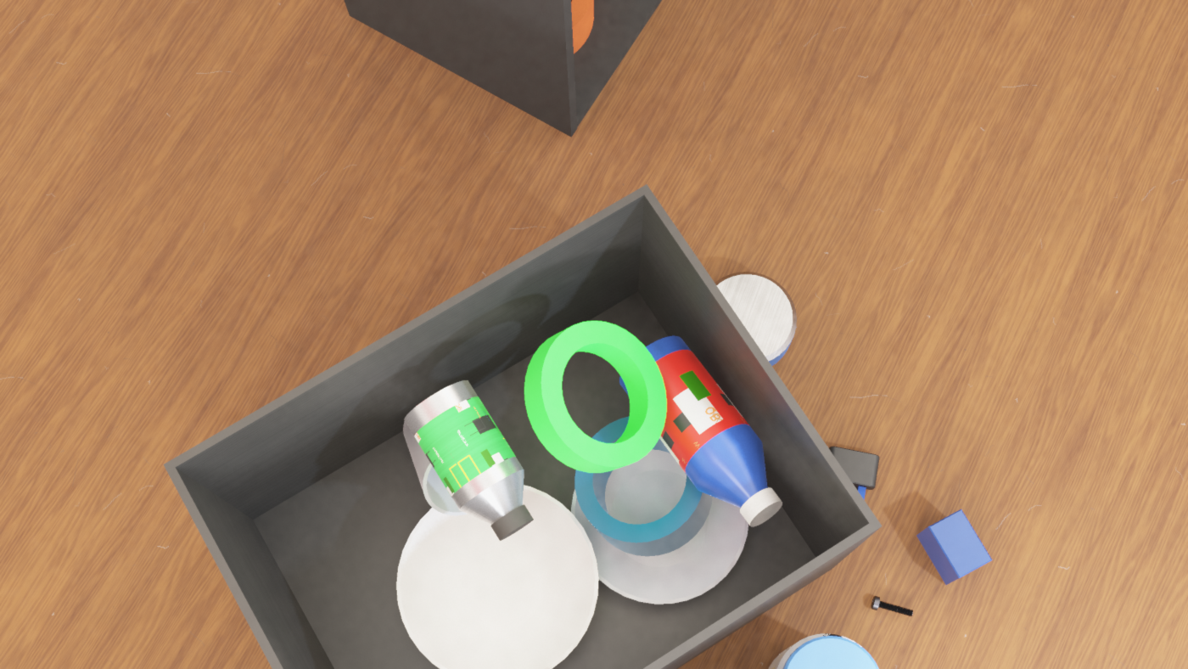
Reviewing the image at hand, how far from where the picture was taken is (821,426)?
3.856ft

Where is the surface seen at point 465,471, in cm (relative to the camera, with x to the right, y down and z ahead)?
(-9.4, 10.0, 99.4)

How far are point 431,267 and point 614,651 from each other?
37.6 cm

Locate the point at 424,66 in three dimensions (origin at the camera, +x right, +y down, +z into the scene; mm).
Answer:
(-160, -253, 1284)

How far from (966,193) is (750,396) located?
13.56 inches

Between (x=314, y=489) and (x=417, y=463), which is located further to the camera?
(x=314, y=489)

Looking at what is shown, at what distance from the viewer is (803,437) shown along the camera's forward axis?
966 mm

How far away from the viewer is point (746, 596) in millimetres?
1130

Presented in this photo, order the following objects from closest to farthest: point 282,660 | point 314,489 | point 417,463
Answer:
point 282,660, point 417,463, point 314,489

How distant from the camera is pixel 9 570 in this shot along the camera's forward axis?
114.5cm

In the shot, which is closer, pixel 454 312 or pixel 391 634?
pixel 454 312

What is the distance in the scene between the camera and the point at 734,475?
1.010 m

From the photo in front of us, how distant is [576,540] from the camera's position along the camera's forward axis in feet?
3.639

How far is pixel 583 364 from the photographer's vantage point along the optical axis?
1.191m

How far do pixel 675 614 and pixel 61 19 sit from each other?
2.653 ft

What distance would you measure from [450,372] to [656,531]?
8.37 inches

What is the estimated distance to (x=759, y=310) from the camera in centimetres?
117.1

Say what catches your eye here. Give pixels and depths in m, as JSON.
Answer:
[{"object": "block", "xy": [954, 547], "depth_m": 1.097}]
